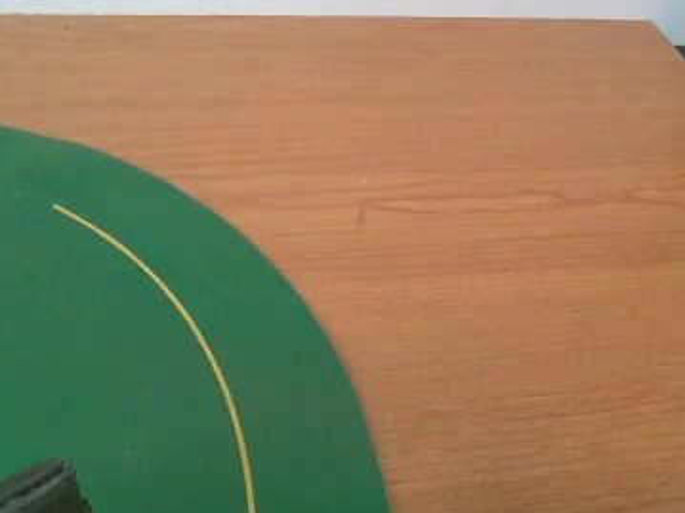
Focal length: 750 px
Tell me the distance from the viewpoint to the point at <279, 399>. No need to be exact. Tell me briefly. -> The point at <279, 399> is at a depth of 0.24 m.
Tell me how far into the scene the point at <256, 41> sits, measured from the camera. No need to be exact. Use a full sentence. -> Seen from the camera, the point at <256, 41> lies at a depth of 0.44 m.
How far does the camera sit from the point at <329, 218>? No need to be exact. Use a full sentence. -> The point at <329, 218> lies at roughly 0.31 m from the camera.
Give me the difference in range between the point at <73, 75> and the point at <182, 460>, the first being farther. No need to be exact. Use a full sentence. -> The depth offset of the point at <73, 75> relative to the point at <182, 460> is 0.18 m.
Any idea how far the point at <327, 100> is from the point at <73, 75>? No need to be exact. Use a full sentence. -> A straight line from the point at <327, 100> to the point at <73, 75> would be 0.13 m long.
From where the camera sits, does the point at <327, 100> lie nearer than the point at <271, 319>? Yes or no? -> No.
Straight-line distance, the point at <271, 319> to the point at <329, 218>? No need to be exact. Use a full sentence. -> Measured point to point, the point at <271, 319> and the point at <329, 218> are 0.06 m apart.
